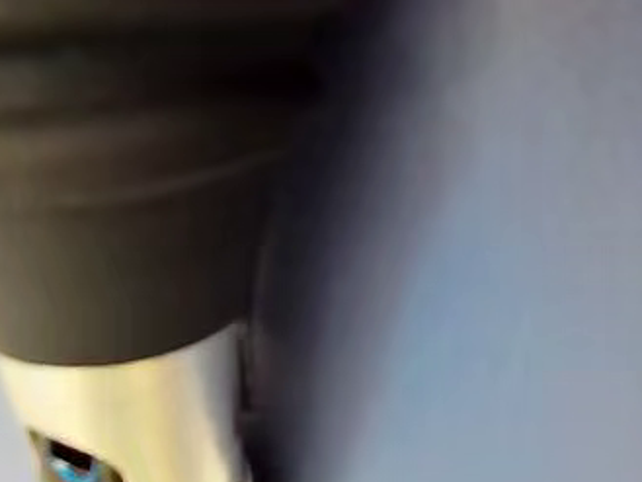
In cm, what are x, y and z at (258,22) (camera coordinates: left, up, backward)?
(0.7, 2.6, -7.0)

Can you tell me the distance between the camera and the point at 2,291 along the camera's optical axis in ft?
0.268

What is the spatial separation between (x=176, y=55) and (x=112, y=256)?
2.7cm

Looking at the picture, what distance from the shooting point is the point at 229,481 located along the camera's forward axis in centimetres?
10.5

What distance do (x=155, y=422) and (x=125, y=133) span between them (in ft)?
0.151

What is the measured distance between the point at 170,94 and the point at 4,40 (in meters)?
0.016

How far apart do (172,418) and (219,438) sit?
0.010 metres

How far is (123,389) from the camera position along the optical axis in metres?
0.089

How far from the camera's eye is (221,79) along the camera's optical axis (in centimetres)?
7.8

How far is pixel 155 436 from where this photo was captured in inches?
3.68

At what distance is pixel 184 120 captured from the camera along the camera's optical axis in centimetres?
7.0

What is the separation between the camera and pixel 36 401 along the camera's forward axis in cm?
9.2

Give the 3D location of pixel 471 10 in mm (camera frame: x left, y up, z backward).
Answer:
(-28, 43, -107)

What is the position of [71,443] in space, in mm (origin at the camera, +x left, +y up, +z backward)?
(38, -31, -96)

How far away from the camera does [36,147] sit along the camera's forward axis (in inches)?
2.70

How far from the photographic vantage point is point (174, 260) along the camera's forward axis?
3.17 inches
